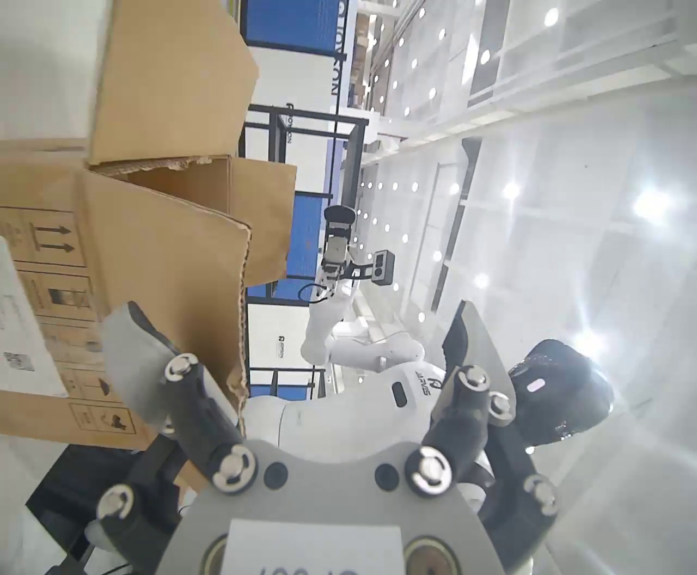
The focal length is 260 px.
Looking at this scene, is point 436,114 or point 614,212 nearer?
point 614,212

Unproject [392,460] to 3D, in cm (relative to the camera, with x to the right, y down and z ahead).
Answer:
(1.4, 4.0, 6.0)

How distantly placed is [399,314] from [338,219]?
21.813 feet

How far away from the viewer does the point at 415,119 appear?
5845 mm

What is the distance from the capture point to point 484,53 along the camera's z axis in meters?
4.24

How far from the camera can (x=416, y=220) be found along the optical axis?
20.931 feet

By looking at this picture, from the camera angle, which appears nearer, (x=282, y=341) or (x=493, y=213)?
(x=282, y=341)

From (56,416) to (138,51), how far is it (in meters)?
0.28

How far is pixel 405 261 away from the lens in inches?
264.71

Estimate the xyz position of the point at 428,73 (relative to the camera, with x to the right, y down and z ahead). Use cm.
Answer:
(204.6, -470.6, 535.9)

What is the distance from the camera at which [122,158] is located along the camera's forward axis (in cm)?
14.7

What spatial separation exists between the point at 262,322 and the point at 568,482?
484.3 cm

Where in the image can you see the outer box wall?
(164, 262)

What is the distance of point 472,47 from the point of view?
4.32 meters

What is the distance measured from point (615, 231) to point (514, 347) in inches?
85.45

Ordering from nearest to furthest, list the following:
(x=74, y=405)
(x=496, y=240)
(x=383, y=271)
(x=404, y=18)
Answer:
(x=74, y=405) → (x=383, y=271) → (x=496, y=240) → (x=404, y=18)

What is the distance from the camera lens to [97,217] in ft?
0.42

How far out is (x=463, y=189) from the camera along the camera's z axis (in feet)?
17.06
